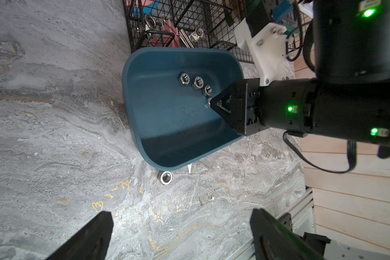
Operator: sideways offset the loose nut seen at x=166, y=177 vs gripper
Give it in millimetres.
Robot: The TCP must translate sideways to align with the loose nut seen at x=166, y=177, by 29 millimetres left.
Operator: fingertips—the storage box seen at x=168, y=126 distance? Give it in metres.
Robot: Measured from the fingertips, the storage box seen at x=168, y=126 is 0.192 metres away.
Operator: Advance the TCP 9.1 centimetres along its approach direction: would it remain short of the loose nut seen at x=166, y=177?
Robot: yes
